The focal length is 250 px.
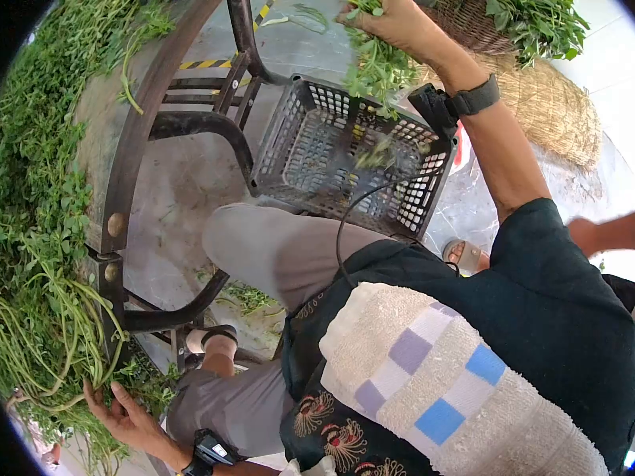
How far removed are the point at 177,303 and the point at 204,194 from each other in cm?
54.1

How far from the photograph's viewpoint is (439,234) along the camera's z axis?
0.925 metres

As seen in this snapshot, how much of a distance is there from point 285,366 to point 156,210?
3.463 feet

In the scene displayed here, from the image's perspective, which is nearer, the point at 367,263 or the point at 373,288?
the point at 373,288

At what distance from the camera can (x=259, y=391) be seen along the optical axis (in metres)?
0.332

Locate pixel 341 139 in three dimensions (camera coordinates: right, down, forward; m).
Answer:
(0.084, -0.366, 0.848)

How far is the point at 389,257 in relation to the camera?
0.340m

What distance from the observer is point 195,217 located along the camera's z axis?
0.992 meters

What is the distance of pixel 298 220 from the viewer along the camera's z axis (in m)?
0.398

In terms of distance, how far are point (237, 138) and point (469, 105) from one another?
0.591 meters

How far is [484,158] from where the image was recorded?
218 mm

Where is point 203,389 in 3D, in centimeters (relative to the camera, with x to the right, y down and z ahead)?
(-19.9, 25.4, 32.2)

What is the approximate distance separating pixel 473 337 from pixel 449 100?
0.225 metres

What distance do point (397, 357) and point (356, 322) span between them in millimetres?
48

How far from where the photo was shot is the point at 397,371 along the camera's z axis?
13.6 centimetres

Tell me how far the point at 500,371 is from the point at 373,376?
0.284 feet

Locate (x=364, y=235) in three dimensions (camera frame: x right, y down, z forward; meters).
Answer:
(0.078, -0.005, 0.399)

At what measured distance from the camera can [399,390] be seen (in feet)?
0.412

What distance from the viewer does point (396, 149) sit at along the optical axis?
0.833m
